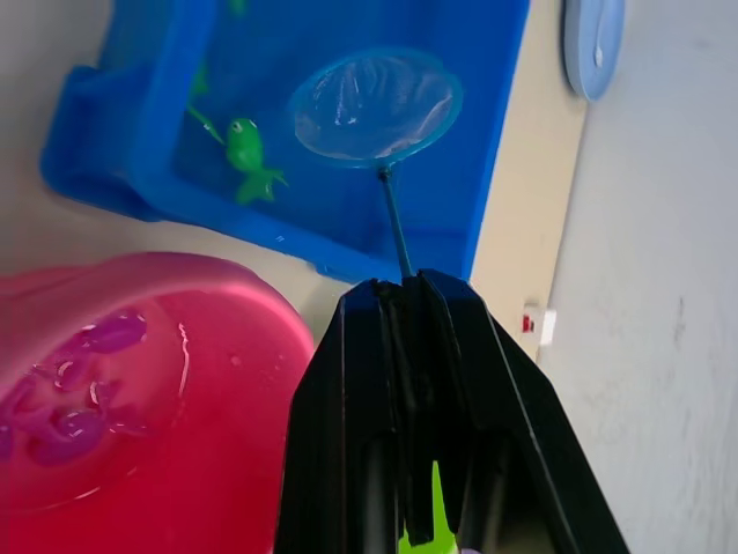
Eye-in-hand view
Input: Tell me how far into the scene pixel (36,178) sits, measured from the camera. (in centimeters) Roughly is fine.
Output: 15cm
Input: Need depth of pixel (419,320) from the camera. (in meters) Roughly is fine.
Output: 0.08m
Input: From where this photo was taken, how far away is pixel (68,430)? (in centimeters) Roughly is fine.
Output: 16cm
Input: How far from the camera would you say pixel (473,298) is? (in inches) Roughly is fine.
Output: 3in
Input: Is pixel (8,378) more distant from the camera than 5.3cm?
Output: yes
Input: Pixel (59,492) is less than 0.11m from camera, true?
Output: no
